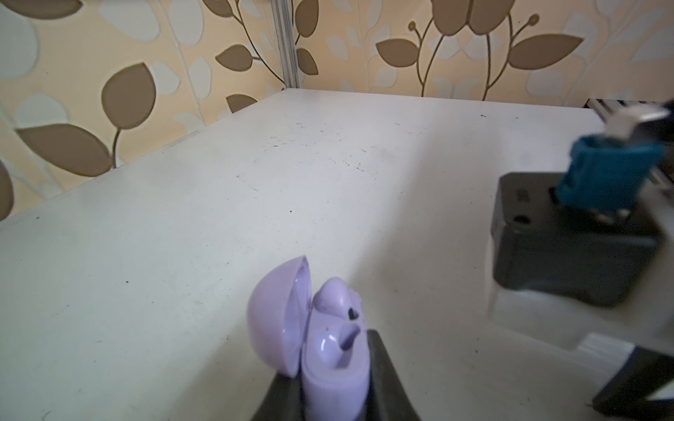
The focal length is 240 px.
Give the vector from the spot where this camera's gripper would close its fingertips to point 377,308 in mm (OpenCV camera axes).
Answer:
(32, 20, 87)

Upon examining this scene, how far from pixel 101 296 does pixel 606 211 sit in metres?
0.323

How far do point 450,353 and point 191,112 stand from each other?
0.604 metres

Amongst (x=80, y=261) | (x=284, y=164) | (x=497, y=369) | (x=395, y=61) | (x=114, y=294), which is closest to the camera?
(x=497, y=369)

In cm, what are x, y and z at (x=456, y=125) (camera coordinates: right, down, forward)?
(21.3, -14.0, 41.8)

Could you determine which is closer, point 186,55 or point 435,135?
point 435,135

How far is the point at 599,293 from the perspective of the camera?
0.211 feet

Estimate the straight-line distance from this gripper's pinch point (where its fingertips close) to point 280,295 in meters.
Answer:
0.037

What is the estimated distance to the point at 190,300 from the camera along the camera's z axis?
0.649 ft

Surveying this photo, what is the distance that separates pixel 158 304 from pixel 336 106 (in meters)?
0.481

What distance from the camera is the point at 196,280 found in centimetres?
21.2

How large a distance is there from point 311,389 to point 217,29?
2.219 ft

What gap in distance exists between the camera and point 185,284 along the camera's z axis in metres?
0.210

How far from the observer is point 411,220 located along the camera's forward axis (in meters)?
0.248

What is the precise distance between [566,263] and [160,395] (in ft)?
0.711

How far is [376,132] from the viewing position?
0.420 metres

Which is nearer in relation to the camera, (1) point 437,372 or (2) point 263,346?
(2) point 263,346

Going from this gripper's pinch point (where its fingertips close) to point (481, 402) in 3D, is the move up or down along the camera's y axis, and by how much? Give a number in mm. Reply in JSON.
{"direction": "down", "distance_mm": 53}

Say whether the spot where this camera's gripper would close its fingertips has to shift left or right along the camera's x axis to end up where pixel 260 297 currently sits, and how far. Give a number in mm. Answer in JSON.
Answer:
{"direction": "left", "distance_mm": 23}

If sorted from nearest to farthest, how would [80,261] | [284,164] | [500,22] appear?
[80,261] → [284,164] → [500,22]

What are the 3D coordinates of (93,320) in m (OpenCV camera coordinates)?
(-0.198, 0.084, 0.191)

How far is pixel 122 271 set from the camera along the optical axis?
227 mm

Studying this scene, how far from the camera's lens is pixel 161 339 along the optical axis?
176 millimetres

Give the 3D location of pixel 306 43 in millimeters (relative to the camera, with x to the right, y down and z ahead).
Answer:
(-87, -451, 682)

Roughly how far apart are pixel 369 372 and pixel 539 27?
658 millimetres

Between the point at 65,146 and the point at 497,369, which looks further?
the point at 65,146

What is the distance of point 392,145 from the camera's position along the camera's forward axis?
0.381m
